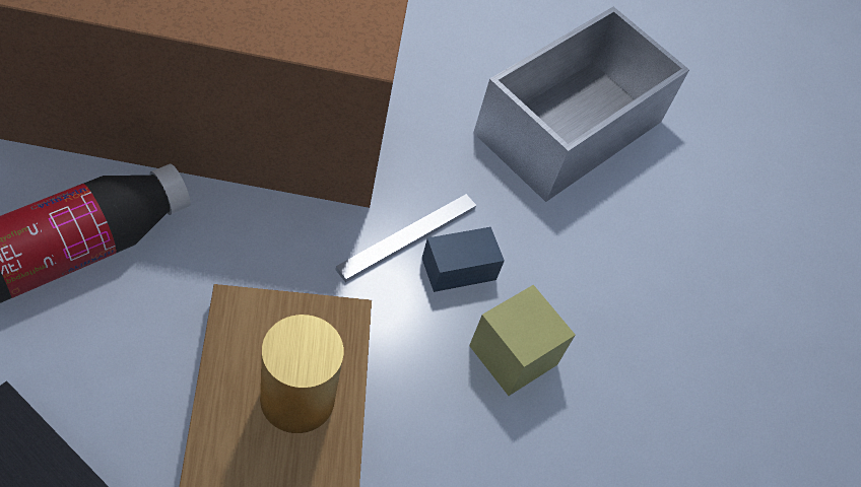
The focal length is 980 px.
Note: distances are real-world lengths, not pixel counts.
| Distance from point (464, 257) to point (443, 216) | 50 millimeters |
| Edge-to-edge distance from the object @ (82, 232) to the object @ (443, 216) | 101 millimeters |
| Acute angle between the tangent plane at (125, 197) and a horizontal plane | 28° |
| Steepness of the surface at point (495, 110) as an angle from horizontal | 90° |
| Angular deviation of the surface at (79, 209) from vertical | 79° |
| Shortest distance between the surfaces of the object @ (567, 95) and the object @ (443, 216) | 46 millimeters |
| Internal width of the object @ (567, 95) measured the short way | 68 millimeters |
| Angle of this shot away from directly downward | 35° |
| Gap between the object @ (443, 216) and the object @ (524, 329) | 81 millimeters |
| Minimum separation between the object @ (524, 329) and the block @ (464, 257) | 30 millimeters |
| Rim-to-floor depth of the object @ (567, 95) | 54 millimeters |
